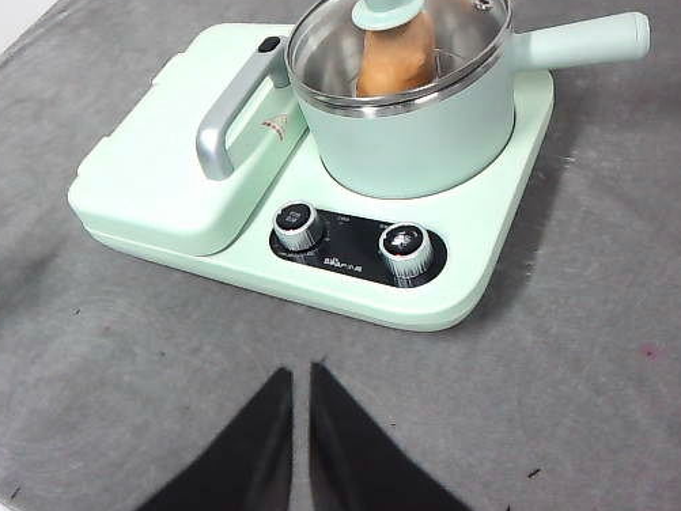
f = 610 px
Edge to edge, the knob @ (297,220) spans 3cm.
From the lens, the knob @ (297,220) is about 44cm away.
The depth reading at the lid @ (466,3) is 42cm.
